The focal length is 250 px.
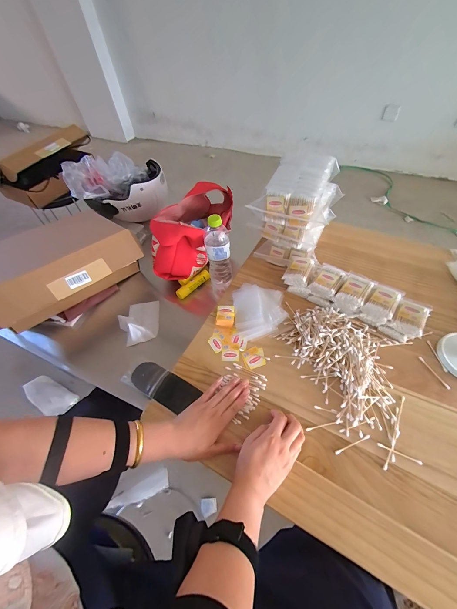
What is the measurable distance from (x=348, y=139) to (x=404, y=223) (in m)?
0.942

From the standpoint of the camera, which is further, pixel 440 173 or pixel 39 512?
pixel 440 173

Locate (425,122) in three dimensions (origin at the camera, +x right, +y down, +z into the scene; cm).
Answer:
(139.0, -127.6, 173.3)

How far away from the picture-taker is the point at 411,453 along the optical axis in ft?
1.401

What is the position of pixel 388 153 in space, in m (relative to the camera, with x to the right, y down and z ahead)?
(1.271, -1.197, 1.959)

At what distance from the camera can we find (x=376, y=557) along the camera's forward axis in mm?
358

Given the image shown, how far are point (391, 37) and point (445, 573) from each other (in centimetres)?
233.7

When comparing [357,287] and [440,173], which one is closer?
[357,287]

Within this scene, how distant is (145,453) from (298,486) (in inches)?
10.04

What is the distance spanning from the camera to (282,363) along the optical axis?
1.764 feet

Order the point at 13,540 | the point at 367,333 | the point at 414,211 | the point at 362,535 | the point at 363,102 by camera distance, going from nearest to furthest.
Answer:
the point at 13,540 → the point at 362,535 → the point at 367,333 → the point at 414,211 → the point at 363,102

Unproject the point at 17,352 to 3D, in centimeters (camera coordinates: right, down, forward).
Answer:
(-138.7, 31.6, 166.0)

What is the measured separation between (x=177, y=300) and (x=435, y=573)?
0.737 meters

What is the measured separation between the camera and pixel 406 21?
138.7cm

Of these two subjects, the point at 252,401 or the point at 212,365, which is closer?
the point at 252,401

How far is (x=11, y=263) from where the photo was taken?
721 mm

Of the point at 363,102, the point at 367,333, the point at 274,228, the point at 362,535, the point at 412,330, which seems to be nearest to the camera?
the point at 362,535

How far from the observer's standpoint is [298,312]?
0.593 metres

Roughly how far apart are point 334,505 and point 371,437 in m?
0.131

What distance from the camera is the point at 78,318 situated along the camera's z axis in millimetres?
716

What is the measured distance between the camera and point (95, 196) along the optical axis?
0.807 m

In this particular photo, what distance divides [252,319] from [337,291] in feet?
0.677

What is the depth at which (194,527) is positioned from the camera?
0.329 meters
